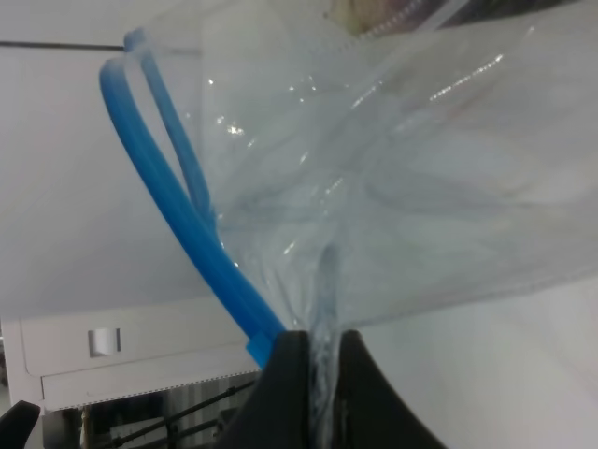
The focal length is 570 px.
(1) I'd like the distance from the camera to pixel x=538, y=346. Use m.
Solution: Maybe 0.282 meters.
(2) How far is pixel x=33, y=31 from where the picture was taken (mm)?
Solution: Roughly 597 millimeters from the viewpoint.
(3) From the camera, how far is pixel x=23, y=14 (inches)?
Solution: The camera is 23.1 inches from pixel x=23, y=14.
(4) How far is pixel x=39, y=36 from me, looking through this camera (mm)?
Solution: Somewhere near 600 millimeters.
